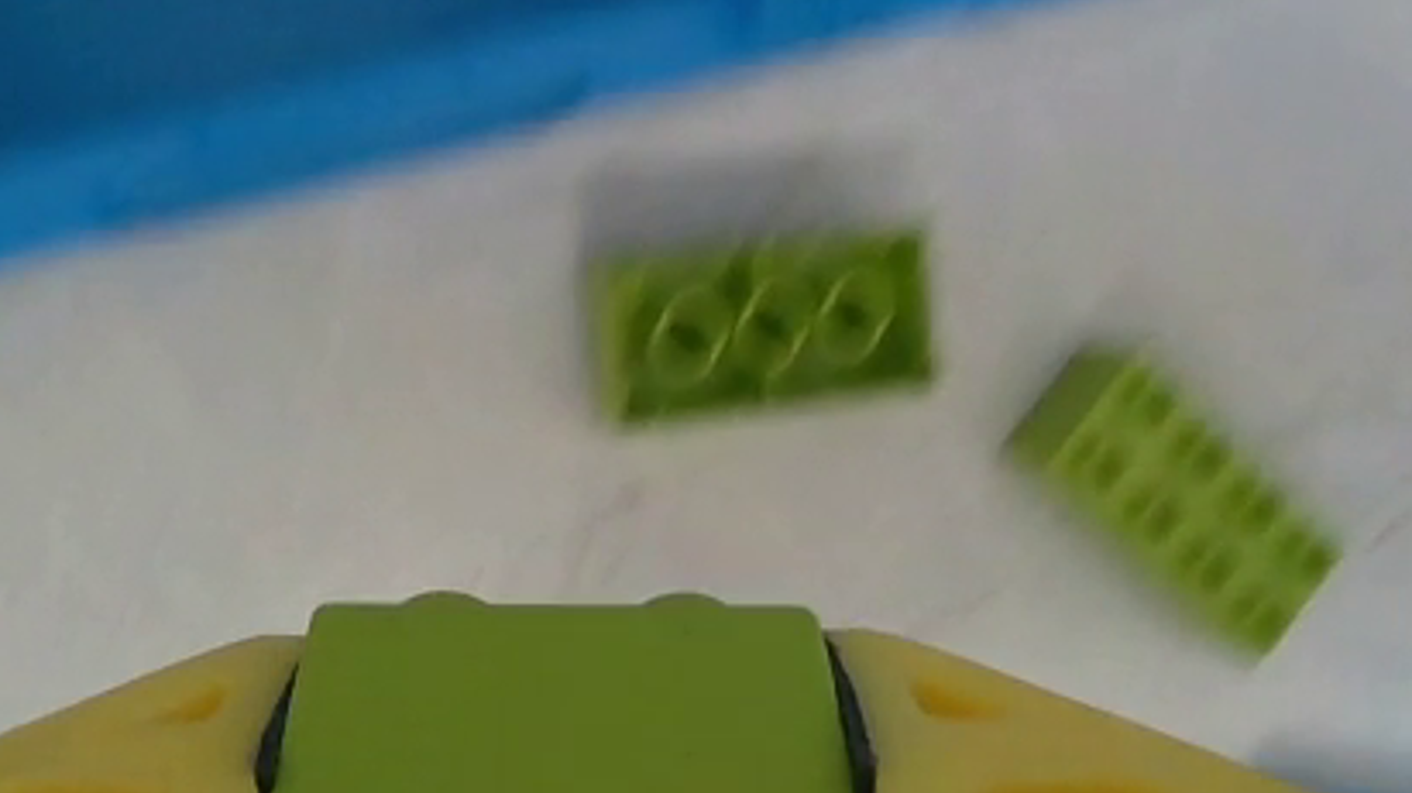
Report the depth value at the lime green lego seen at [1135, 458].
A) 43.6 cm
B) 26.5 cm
B)
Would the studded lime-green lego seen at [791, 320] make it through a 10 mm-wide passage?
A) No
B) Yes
A)
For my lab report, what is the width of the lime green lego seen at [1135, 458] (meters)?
0.029 m
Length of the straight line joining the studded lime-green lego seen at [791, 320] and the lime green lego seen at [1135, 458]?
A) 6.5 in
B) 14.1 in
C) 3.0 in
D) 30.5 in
C)
